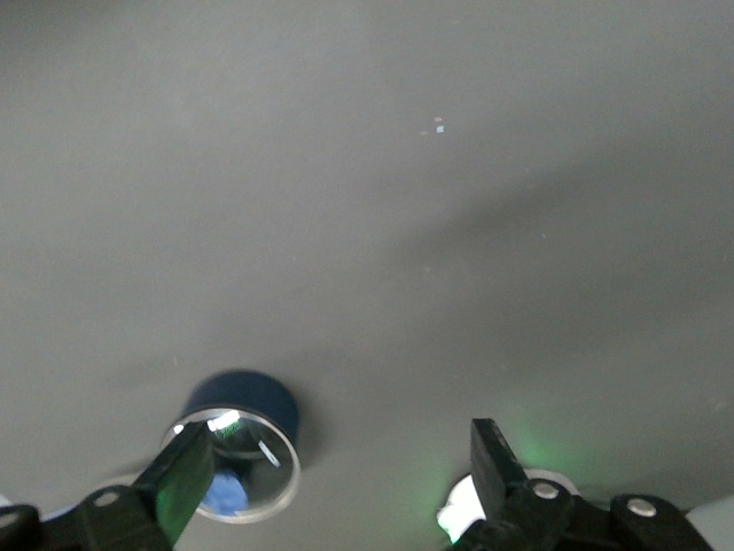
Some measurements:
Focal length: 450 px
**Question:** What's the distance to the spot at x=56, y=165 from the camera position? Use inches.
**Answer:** In this image, the depth of the spot at x=56, y=165 is roughly 19.1 in.

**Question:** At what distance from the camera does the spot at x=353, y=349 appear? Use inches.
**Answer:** Seen from the camera, the spot at x=353, y=349 lies at a depth of 23.3 in.

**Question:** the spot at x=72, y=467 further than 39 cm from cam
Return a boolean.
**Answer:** true

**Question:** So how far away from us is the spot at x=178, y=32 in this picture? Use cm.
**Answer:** The spot at x=178, y=32 appears at a camera distance of 44.0 cm.

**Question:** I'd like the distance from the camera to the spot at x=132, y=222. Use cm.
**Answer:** From the viewpoint of this photo, the spot at x=132, y=222 is 51.3 cm away.

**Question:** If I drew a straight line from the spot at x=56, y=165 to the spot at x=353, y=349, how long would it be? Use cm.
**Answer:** The spot at x=56, y=165 and the spot at x=353, y=349 sit about 40.4 cm from each other.

